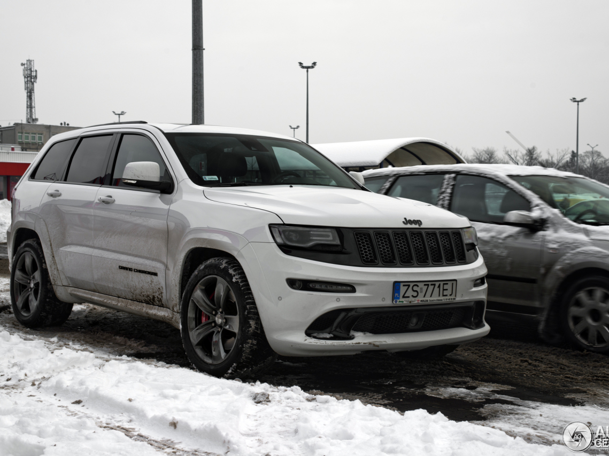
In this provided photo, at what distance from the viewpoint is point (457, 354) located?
5604mm

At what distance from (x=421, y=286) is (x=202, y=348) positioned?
58.9 inches

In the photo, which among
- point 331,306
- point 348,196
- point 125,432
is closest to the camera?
point 125,432

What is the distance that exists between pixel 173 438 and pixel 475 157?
212ft

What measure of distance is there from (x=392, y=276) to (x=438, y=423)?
1.10m

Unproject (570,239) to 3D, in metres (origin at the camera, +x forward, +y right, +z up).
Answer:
(5.60, 2.15, -0.09)

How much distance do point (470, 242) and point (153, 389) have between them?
244cm

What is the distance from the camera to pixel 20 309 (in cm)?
649

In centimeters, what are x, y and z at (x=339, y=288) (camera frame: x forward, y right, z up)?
(410, 21, -36)

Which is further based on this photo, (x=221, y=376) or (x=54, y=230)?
(x=54, y=230)

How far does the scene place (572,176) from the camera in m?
6.63

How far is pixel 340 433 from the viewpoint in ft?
10.5

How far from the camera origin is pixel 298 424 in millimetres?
3305

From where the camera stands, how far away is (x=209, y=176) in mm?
5069

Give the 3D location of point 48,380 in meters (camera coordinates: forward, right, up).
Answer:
(4.10, -1.52, -0.91)

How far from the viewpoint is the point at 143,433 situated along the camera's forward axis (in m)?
3.32

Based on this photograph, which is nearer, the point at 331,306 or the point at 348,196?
the point at 331,306

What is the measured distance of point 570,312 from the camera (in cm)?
551

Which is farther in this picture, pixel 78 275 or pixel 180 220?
pixel 78 275

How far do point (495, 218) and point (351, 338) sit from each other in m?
2.63

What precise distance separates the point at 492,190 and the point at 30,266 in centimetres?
434

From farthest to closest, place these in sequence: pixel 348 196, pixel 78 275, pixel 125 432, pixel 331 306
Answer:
pixel 78 275 > pixel 348 196 > pixel 331 306 > pixel 125 432

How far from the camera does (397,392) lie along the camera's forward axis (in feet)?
14.0
